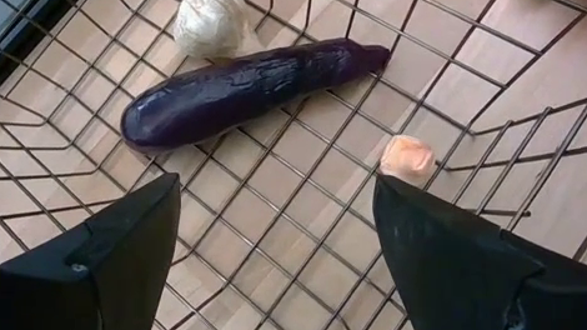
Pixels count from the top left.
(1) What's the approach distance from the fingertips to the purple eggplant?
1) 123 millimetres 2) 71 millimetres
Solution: 1)
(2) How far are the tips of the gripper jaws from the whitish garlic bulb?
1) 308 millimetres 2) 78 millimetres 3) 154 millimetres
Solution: 3)
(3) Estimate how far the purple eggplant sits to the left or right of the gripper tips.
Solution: 2 millimetres left
